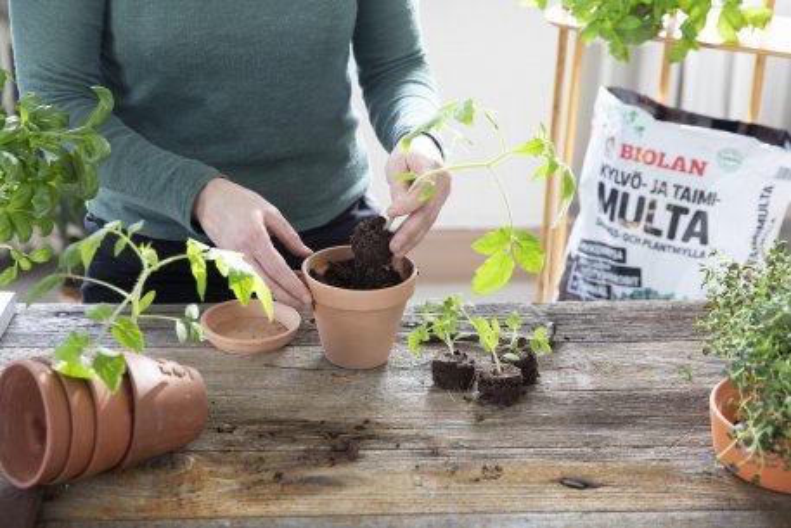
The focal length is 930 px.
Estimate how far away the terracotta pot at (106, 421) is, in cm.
94.0
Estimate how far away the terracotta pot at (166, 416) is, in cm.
99.1
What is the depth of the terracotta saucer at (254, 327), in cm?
127.1
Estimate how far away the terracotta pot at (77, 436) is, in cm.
92.1
